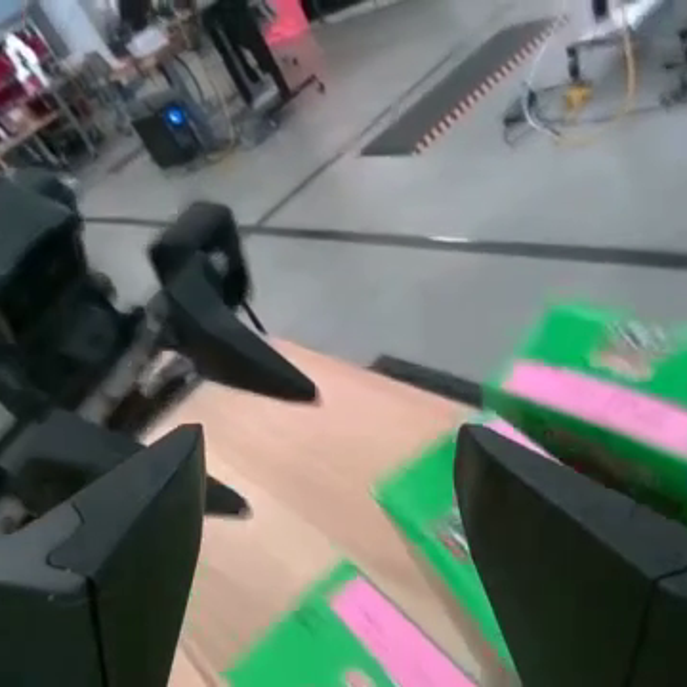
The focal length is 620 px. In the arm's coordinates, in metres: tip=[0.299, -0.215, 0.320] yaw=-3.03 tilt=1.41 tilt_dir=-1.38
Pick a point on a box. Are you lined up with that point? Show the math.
Box: at (674, 409)
Spot straight below the gripper: (449, 640)
Gap right in the image ≈ 0.068 m
Gap up in the image ≈ 0.035 m
Image right, in the arm's axes = (cos(yaw), sin(yaw)) = (cos(-3.03), sin(-3.03)) = (-0.994, -0.111)
Image up, in the arm's axes = (-sin(yaw), cos(yaw)) = (0.111, -0.994)
Move = gap right × image right + gap up × image up = 0.068 × (-0.994, -0.111) + 0.035 × (0.111, -0.994) = (-0.064, -0.042) m
Goal = tip + move = (0.299, -0.215) + (-0.064, -0.042) = (0.235, -0.257) m
Distance to move = √((-0.064)² + (-0.042)²) = 0.077 m
Lined up (within 0.02 m)? 0.077 ≥ 0.02, so no
